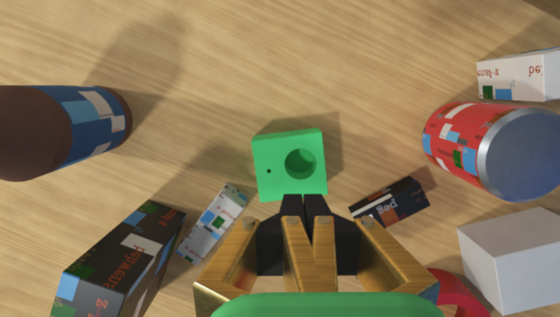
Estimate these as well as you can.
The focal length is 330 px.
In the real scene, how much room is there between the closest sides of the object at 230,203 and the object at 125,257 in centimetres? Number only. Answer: 0.6
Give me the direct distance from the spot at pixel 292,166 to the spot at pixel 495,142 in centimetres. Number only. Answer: 18.2
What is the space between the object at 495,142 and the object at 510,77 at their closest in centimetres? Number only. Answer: 0.8
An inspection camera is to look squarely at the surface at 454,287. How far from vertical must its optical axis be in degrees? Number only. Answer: 90
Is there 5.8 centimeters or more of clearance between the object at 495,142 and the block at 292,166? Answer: Yes
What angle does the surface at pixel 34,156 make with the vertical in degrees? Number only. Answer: 32
